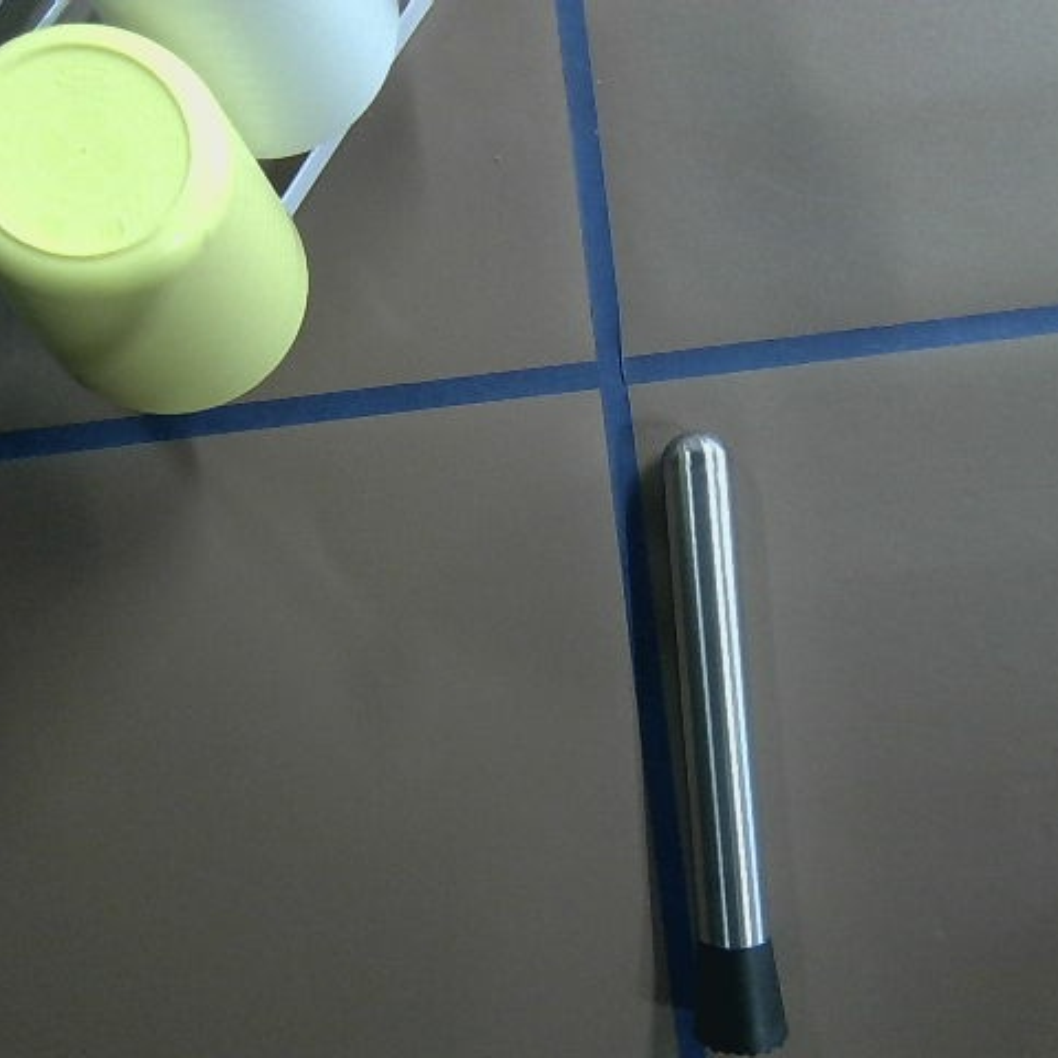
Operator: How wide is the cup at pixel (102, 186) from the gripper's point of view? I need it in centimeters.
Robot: about 5.8 cm
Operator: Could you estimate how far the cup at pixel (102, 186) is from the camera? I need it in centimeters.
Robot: about 20.3 cm
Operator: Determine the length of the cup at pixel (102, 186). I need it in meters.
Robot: about 0.096 m
